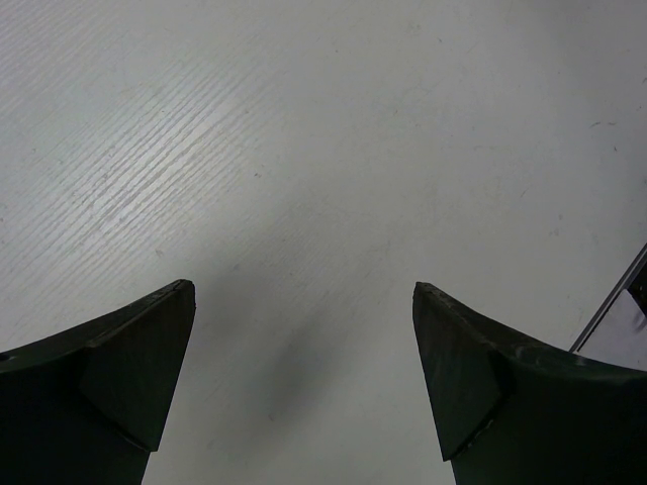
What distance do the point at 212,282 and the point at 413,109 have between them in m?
0.217

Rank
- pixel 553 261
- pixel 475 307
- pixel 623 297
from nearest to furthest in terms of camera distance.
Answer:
pixel 475 307 < pixel 553 261 < pixel 623 297

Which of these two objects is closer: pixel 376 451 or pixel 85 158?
pixel 85 158

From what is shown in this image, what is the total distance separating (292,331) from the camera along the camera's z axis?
1.022 feet

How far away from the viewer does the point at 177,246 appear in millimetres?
283

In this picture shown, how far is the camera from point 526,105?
0.369 meters

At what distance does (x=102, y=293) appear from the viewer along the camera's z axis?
0.885ft

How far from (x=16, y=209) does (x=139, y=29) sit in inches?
5.68

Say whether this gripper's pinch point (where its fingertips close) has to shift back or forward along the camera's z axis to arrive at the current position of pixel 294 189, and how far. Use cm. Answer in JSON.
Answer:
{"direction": "forward", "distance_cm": 15.7}

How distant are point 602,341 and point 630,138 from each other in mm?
214

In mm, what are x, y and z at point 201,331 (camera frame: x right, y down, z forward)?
(-84, 63, 291)

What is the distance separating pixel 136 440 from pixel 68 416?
33 millimetres

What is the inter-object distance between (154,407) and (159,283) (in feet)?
0.588

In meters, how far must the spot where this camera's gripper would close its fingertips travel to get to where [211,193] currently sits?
0.165

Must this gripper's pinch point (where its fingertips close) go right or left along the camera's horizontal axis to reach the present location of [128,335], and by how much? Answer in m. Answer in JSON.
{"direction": "left", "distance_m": 0.042}

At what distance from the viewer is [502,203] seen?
1.203 ft

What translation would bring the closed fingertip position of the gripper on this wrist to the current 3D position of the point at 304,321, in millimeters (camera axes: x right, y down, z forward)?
(-3, 43, 165)

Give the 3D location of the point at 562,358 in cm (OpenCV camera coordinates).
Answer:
(4.8, 2.2, 7.7)

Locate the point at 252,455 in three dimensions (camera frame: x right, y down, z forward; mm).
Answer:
(-50, 163, 307)

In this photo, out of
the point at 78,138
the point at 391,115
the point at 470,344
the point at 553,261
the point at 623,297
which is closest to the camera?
the point at 470,344

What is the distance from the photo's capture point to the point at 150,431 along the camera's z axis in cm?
11.2

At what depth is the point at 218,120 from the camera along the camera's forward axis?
0.287m

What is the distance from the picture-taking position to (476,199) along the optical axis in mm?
357

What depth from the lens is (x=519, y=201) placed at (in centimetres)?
37.2

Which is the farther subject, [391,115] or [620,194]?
[620,194]

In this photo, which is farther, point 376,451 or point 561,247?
point 561,247

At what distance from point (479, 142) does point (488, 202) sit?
0.055m
